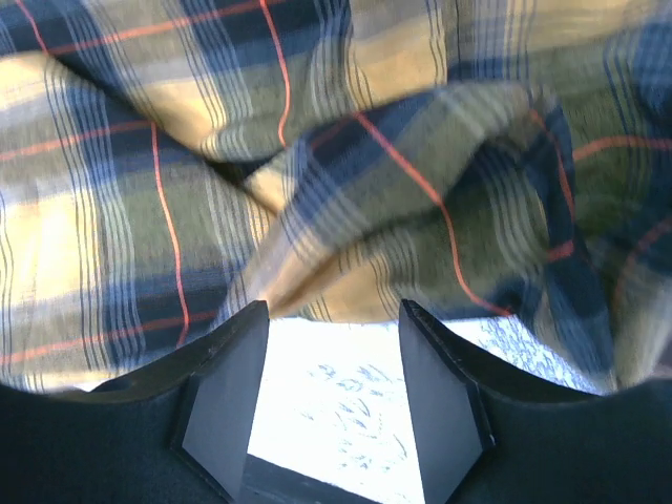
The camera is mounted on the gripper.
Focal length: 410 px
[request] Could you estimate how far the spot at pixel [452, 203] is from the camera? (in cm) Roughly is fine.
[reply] Maybe 17 centimeters.
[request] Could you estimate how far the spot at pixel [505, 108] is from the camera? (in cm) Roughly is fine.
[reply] Maybe 12 centimeters.
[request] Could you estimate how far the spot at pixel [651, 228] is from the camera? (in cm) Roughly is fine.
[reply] Maybe 12 centimeters.
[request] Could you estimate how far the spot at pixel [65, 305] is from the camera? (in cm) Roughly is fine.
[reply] Maybe 20 centimeters.
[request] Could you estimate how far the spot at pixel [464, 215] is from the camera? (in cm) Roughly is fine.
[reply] Maybe 16 centimeters.
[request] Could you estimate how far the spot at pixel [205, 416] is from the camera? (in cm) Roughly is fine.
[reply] Maybe 8 centimeters.
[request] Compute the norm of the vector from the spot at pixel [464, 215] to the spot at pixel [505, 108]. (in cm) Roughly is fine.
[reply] ~5 centimeters
